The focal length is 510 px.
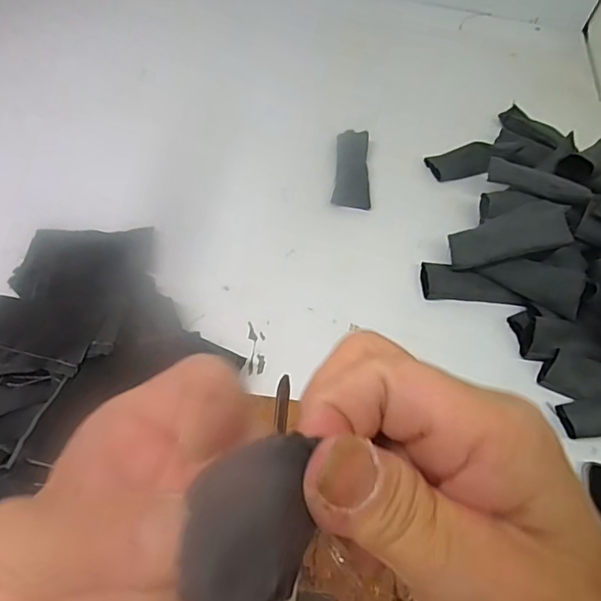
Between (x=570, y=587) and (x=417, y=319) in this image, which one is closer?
(x=570, y=587)

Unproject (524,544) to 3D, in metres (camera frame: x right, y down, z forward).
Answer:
(0.048, 0.053, 0.109)

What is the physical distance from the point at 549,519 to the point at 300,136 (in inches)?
21.87

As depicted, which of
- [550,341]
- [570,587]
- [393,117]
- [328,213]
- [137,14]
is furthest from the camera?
[137,14]

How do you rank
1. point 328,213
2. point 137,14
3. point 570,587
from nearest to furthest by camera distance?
1. point 570,587
2. point 328,213
3. point 137,14

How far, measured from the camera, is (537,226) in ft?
1.528

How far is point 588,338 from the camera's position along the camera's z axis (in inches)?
17.26

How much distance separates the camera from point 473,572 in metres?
0.105

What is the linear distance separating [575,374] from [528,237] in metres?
0.128

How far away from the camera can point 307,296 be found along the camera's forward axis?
489 millimetres

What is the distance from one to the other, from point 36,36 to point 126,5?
7.58 inches

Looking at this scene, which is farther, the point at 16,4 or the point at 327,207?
the point at 16,4

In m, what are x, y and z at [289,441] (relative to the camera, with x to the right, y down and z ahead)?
(-0.002, 0.031, 0.110)

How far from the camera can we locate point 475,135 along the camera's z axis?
2.043 feet

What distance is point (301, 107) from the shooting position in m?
0.640

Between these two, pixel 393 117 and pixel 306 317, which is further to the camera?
pixel 393 117

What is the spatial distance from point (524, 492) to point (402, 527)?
2.8 centimetres

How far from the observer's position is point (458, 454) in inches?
4.68

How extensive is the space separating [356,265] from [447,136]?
23.2 centimetres

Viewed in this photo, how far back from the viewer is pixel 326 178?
1.866 feet

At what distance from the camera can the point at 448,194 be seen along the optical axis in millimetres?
571

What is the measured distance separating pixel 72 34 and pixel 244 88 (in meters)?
0.238

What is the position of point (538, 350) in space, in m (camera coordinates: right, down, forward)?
(0.217, 0.045, 0.461)
